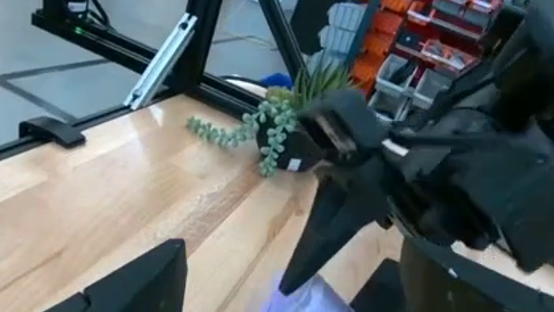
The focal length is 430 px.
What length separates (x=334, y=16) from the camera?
7.817 ft

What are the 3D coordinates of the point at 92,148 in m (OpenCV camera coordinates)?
(-0.182, -0.008, 0.412)

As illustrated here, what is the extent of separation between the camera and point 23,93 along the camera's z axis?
221.7 centimetres

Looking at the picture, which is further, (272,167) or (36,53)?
(36,53)

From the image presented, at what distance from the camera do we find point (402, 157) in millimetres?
246

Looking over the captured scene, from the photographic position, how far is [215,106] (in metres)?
0.598

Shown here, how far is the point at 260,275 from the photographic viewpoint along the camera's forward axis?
1.097ft

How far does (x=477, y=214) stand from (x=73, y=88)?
8.669 ft

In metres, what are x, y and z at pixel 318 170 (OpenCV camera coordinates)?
(0.026, 0.009, 0.270)

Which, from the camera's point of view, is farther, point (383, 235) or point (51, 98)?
point (51, 98)

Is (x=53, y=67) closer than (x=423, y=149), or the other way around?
(x=423, y=149)

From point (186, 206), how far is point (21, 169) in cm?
14.2

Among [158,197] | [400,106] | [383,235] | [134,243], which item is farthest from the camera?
[400,106]

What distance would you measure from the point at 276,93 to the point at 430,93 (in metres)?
1.632

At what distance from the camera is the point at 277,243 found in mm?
377

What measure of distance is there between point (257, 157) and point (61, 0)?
39.7 cm

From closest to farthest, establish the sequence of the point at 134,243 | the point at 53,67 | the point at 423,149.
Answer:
the point at 423,149 < the point at 134,243 < the point at 53,67

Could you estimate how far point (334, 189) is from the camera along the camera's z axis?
10.16 inches

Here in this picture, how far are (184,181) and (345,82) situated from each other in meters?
0.196

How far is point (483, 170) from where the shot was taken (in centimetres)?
22.3

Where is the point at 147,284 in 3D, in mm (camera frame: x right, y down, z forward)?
(-24, 24, 76)

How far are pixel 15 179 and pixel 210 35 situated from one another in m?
0.328

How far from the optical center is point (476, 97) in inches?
10.65
